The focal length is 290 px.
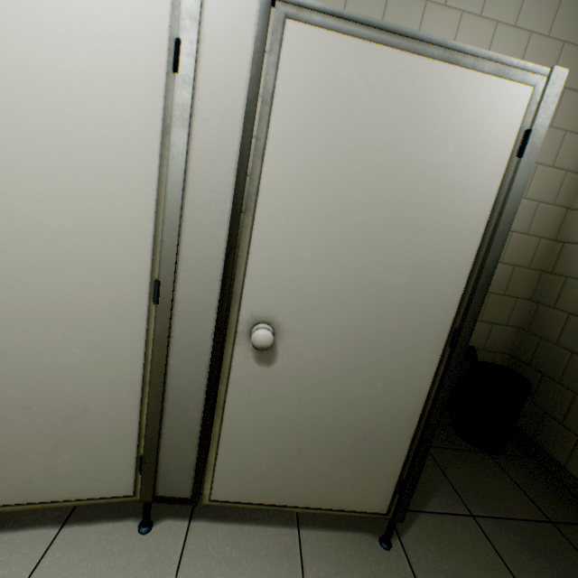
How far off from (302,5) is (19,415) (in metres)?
1.54

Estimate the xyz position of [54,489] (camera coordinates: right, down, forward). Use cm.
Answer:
(-87, 74, 108)

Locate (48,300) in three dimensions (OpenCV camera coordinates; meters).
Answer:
(-0.75, 0.04, 0.90)

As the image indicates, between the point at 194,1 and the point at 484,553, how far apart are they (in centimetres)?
247

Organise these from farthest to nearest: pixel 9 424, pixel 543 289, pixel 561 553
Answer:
pixel 543 289
pixel 561 553
pixel 9 424

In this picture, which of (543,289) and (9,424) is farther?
(543,289)

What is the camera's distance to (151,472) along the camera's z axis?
1138 mm

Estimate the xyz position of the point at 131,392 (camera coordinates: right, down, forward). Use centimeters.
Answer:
(-57, 37, 104)

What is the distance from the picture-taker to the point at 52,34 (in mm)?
733

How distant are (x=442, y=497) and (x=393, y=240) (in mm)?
1639

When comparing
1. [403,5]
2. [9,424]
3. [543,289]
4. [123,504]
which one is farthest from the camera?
[543,289]

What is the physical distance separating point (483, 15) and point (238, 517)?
3.25 m

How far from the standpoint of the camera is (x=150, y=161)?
860mm

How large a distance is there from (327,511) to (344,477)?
19 centimetres

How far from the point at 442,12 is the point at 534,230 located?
1665 mm

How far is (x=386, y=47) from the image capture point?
0.84 metres

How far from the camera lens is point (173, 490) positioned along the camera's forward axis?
3.87ft

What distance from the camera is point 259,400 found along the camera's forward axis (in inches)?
43.4

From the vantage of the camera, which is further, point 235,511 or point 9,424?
point 235,511

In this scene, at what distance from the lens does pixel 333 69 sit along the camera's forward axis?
0.84 m

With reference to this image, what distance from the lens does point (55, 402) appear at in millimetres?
989

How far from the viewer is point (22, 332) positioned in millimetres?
905

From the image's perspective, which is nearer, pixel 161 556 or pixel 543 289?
pixel 161 556
